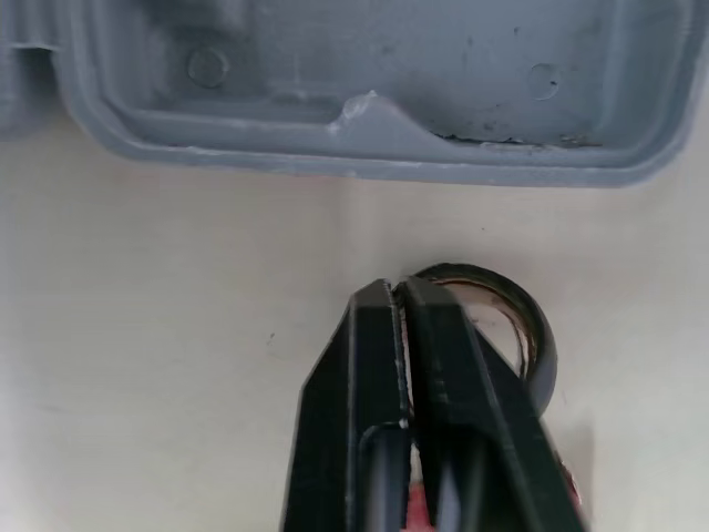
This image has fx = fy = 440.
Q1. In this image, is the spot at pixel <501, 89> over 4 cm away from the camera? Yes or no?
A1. Yes.

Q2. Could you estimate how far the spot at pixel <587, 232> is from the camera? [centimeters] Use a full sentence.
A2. The distance from the camera to the spot at pixel <587, 232> is 11.3 cm.

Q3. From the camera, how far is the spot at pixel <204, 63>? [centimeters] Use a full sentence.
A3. In this image, the depth of the spot at pixel <204, 63> is roughly 9.7 cm.

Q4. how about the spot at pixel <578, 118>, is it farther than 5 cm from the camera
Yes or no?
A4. Yes.

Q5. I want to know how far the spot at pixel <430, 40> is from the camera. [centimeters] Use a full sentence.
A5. From where the picture was taken, the spot at pixel <430, 40> is about 10.0 cm away.

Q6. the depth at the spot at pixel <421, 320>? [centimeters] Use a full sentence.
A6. Looking through the camera, the spot at pixel <421, 320> is about 7.7 cm away.

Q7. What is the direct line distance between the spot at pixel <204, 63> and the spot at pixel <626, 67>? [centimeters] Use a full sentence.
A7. Measured point to point, the spot at pixel <204, 63> and the spot at pixel <626, 67> are 9.9 cm apart.

